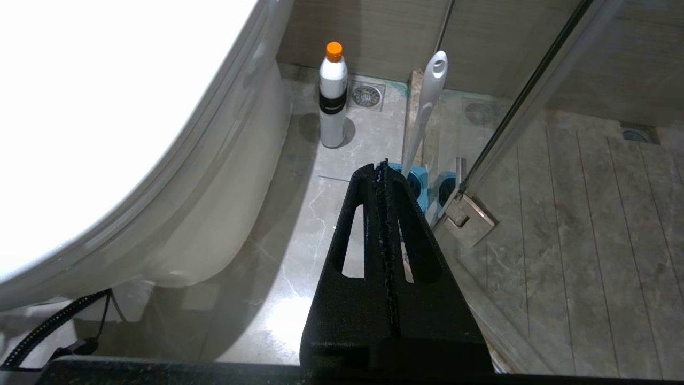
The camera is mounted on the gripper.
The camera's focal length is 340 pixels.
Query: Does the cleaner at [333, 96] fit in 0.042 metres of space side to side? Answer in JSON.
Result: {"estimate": false}
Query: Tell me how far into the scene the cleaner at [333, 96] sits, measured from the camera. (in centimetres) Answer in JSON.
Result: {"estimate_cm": 69.2}
